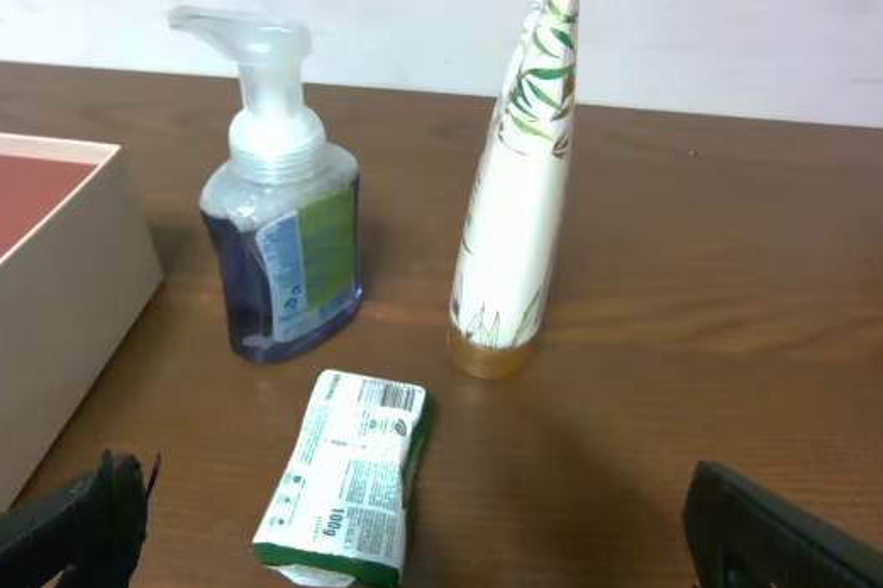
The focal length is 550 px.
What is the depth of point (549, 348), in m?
0.315
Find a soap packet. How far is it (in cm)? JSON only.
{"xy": [327, 541], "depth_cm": 19.9}
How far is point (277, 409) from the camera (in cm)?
27.7
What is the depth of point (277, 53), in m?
0.210
